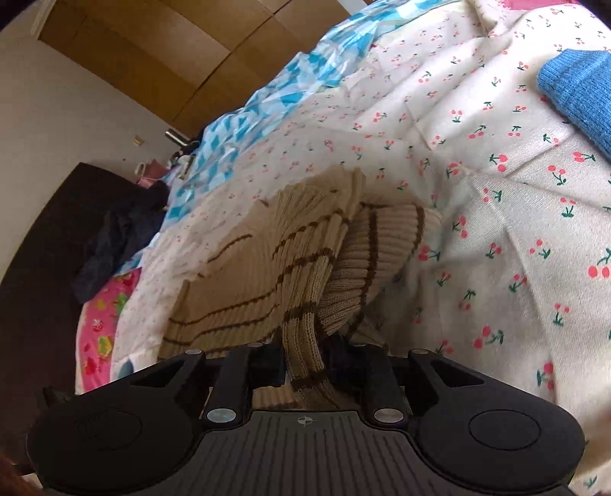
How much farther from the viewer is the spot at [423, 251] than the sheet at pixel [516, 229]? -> About 0.045 m
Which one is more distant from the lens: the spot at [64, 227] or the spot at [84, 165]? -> The spot at [84, 165]
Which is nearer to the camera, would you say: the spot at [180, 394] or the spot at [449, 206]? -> The spot at [180, 394]
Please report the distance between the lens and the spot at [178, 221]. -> About 0.795 m
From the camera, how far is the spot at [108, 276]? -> About 0.836 m
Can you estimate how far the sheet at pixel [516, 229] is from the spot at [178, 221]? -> About 0.841 m
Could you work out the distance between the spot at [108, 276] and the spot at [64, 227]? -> About 0.563 m
